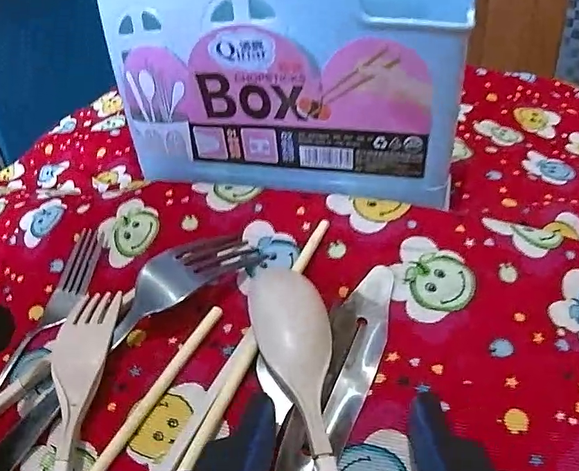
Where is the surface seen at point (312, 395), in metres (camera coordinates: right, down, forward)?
(0.006, 0.049, 0.125)

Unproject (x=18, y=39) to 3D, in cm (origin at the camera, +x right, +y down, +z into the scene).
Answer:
(-40.8, -30.5, 49.1)

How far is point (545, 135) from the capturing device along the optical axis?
0.282 metres

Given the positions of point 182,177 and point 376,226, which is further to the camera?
point 182,177

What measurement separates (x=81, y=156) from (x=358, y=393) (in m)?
0.304

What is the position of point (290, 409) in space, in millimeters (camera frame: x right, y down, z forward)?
(0, 57, 133)

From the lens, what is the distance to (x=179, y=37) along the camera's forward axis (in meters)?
0.185

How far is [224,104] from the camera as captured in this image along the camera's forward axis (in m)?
0.200

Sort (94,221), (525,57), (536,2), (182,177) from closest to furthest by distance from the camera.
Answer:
1. (94,221)
2. (182,177)
3. (536,2)
4. (525,57)

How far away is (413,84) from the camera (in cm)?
17.0

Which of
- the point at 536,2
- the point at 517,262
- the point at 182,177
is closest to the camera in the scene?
the point at 517,262

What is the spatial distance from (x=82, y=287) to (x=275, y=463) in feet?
0.432

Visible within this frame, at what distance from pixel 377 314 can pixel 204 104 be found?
131 mm

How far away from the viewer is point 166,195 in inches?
8.74

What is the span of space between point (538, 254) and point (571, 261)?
0.056ft

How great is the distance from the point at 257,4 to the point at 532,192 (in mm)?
187

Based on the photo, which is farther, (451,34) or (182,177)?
(182,177)

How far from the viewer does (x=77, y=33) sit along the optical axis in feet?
1.872

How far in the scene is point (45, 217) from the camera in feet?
0.757

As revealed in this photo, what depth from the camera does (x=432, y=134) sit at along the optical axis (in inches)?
7.22

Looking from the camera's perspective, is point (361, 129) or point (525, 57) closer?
point (361, 129)

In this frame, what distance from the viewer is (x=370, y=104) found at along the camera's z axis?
0.593ft

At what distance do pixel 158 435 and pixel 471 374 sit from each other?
11.2 cm
